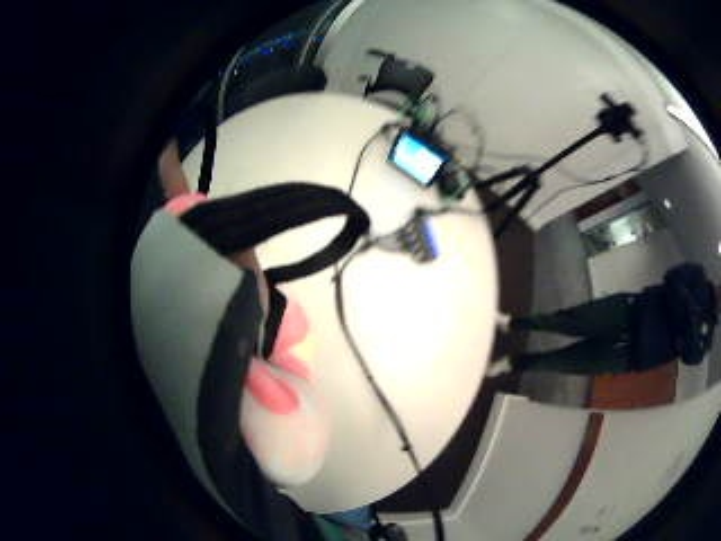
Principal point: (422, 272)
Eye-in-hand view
### is the surface at (x=334, y=402) more distant from the lens than the surface at (x=330, y=231)
True or false?
false

### What is the depth separation between the surface at (x=325, y=321) and the surface at (x=381, y=323), the farther of the two, in metres? Roughly is fine.
roughly 0.04 m

### does the surface at (x=476, y=359) sit further than 0.14 m away from the lens
True or false?
true

### The surface at (x=381, y=323) is how far from the surface at (x=330, y=231), in metres? Roughly is fine.
roughly 0.17 m

### Distance of the surface at (x=435, y=352) from the lens, in metres? Roughly is fine.
roughly 0.30 m

### Estimate depth: the surface at (x=390, y=240). Measure in metres. Roughly is fine.
roughly 0.32 m

### Can you measure the surface at (x=435, y=352) to the surface at (x=476, y=359), in metres? Roughly is fine.
roughly 0.10 m

